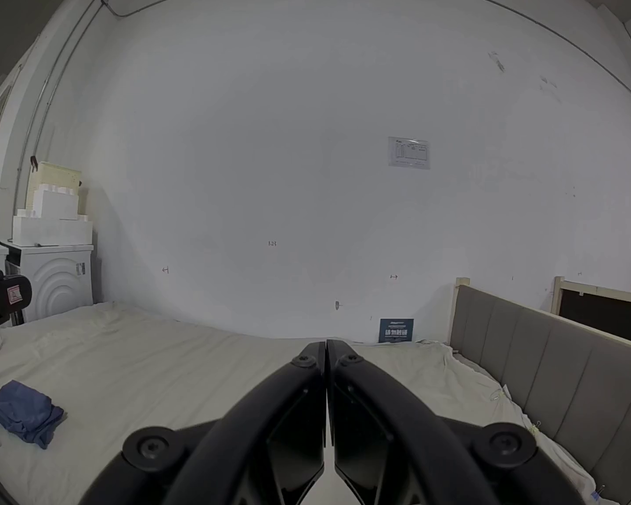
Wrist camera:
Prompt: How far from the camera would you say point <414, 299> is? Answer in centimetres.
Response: About 117.8 cm.

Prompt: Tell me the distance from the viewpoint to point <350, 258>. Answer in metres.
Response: About 1.193 m.

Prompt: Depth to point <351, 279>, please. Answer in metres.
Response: About 1.197 m.

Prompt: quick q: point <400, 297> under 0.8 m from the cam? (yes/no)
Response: No.

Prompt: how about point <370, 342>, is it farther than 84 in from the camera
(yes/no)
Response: No.

